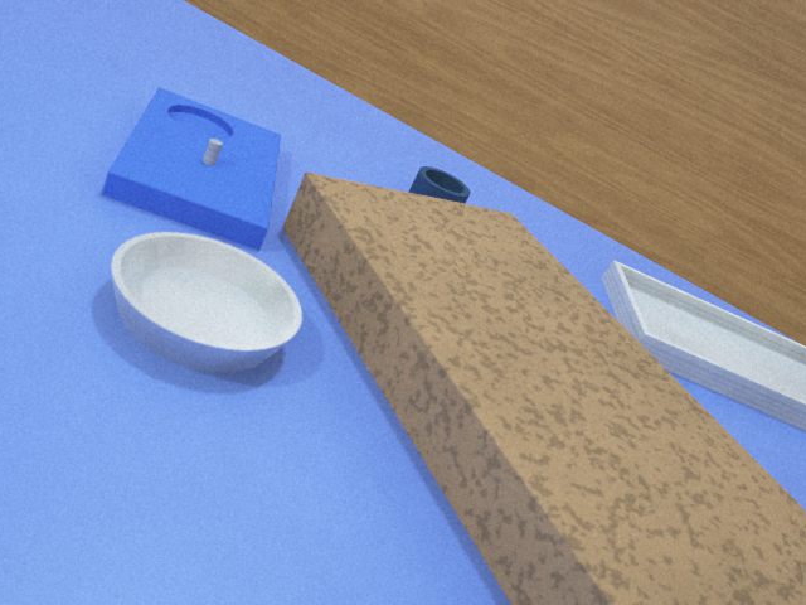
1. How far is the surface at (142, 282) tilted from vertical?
Around 90 deg
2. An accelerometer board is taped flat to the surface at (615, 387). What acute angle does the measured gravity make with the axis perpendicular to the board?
Around 0 deg
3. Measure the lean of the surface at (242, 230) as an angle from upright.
Around 0 deg
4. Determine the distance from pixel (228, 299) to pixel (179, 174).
Around 84 mm
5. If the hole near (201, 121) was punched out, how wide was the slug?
Around 36 mm
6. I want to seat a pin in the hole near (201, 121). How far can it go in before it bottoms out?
Around 4 mm
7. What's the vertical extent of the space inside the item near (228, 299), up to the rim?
Around 12 mm
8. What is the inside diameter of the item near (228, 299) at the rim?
Around 66 mm
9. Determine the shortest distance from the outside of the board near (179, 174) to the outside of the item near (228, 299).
Around 34 mm
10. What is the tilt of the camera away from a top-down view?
Around 63 deg
